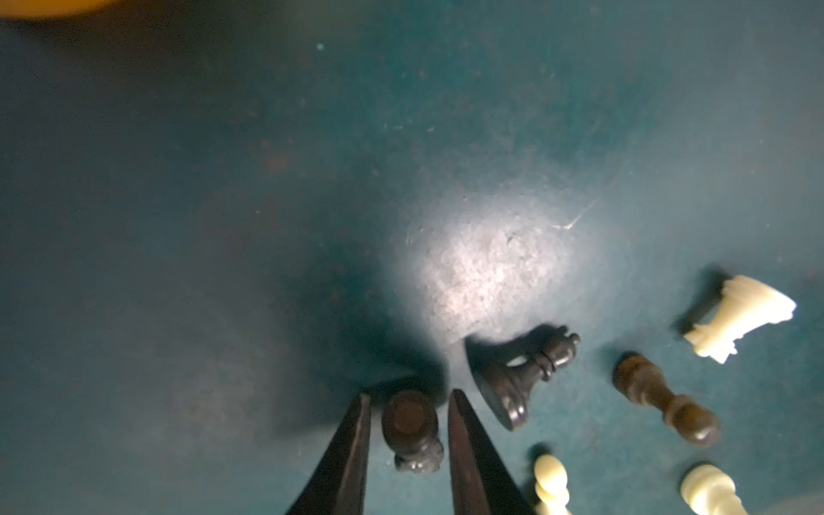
> Lateral shift needed to align the end effector with the white pawn at pixel (x=708, y=487)? Use inches.
5.0 inches right.
> Work out how the tool tip must move in its own frame to touch the brown pawn at pixel (x=639, y=381). Use inches.
3.2 inches right / 0.2 inches up / 0.3 inches forward.
> What's the image-vertical offset of the white pawn at pixel (x=708, y=487) from the gripper's line in the wrist camera? Use inches.
2.0 inches down.
